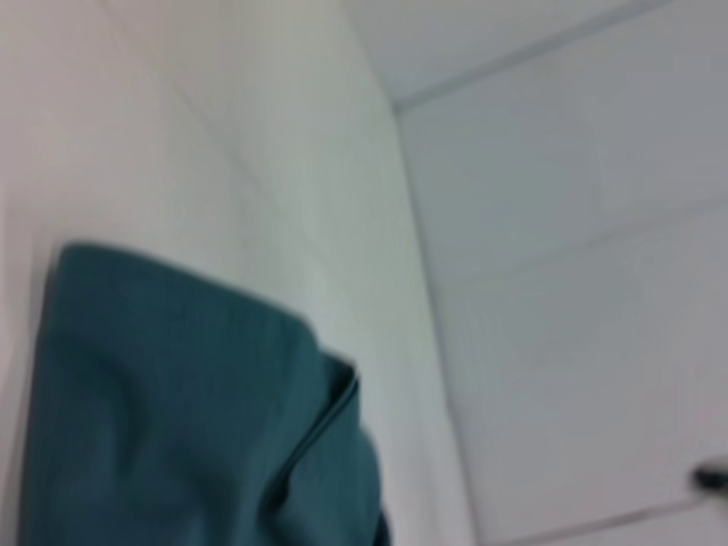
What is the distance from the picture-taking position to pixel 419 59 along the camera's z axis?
1198mm

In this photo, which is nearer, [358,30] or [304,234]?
[304,234]

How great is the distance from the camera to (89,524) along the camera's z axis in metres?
0.25

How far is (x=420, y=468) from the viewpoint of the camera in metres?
0.72

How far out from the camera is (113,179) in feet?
1.12

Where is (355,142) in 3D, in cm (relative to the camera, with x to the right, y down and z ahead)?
(-0.1, -17.2, 88.2)

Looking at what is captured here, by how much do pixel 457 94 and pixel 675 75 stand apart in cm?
34.3

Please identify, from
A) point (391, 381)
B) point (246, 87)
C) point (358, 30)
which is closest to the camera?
point (246, 87)

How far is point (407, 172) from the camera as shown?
3.890ft

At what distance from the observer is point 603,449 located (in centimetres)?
90.4

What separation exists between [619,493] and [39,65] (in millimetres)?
820

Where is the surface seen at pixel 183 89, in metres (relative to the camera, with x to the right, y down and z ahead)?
(-0.111, -0.122, 0.449)

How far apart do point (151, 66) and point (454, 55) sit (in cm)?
87.2

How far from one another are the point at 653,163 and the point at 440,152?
0.34 metres

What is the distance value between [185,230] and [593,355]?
2.339 feet

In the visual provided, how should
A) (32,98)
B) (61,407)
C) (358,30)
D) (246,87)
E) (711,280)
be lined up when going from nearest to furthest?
(61,407), (32,98), (246,87), (711,280), (358,30)

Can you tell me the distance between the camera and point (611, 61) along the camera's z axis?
110.7cm

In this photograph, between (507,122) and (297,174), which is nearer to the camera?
(297,174)

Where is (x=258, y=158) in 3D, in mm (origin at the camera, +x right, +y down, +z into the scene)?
(-76, -93, 538)

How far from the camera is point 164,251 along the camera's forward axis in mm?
364

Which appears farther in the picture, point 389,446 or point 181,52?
point 389,446

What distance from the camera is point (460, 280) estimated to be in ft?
3.56

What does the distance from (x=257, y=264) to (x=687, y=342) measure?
2.185 ft
